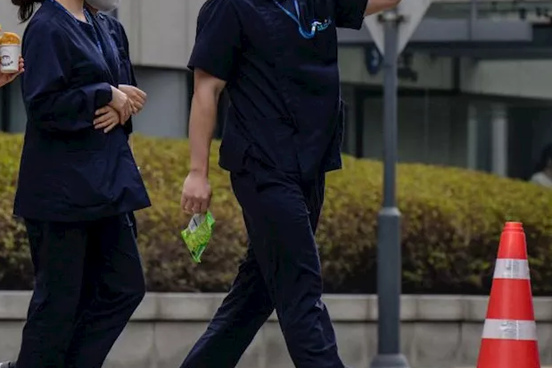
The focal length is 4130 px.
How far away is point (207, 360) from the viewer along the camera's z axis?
15225mm

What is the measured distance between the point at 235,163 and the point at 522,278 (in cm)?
159

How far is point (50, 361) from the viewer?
14.6 meters

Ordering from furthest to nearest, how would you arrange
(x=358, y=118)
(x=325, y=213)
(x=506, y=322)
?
(x=358, y=118) > (x=325, y=213) > (x=506, y=322)

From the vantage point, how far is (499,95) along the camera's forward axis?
5846 cm

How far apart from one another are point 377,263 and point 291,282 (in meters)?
15.8

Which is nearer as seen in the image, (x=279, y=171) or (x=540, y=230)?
(x=279, y=171)

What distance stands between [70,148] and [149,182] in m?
15.8

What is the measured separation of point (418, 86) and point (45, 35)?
42104 mm

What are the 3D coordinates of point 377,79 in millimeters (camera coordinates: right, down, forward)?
(1367, -1409, 55521)

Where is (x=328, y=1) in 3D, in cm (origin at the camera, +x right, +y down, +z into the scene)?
(19, -66, 1484)

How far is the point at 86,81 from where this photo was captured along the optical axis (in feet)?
48.5

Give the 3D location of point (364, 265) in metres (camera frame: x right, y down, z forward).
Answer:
(0.69, 0.64, 32.16)

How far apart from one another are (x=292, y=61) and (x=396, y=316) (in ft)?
48.7

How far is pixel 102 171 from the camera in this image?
1458cm

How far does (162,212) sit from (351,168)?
17.7 ft

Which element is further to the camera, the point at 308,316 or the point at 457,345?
the point at 457,345

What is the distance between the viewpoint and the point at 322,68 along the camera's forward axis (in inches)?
575

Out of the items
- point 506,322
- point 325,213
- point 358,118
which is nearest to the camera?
point 506,322

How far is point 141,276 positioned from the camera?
15.1 m

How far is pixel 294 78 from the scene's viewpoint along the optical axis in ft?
47.4

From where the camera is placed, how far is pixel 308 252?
14.3 meters

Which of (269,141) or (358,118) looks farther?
(358,118)
